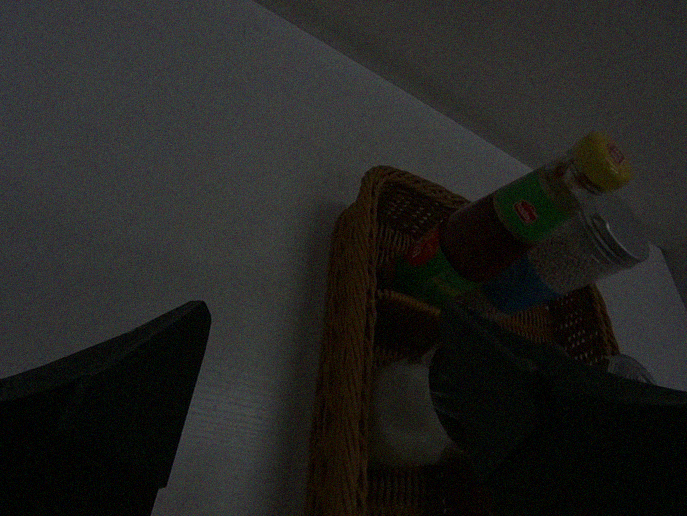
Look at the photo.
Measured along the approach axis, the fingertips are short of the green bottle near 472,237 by 10.1 centimeters.
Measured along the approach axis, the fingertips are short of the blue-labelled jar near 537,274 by 11.1 centimeters.
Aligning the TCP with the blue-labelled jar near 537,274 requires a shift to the right.
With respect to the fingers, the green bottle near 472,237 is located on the right.
